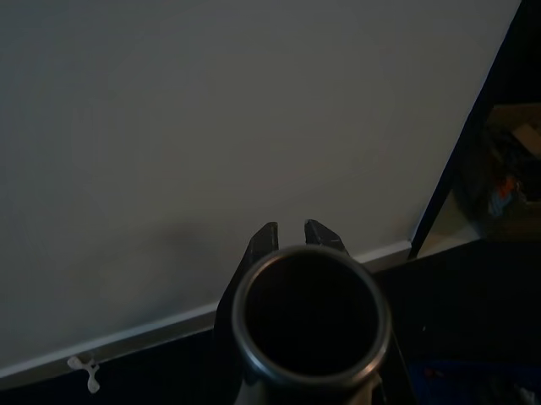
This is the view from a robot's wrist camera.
Input: Along the viewing direction, how far away is pixel <77, 51> (cm)? Answer in a sentence.
Output: Its depth is about 25.1 cm.
Input: Where along the depth axis is pixel <195, 142>, counting from the camera (cm)? Tell me briefly.
Output: Maybe 35.4 cm.
Input: Can you measure pixel <491, 389> to pixel <236, 63> (cm)? Tell me briefly.
Output: Just about 72.4 cm.
Input: Relative to pixel <368, 84>, how far back does pixel <101, 375> sit (cm)? Answer in a sentence.
Output: Pixel <101, 375> is 39.0 cm farther back.
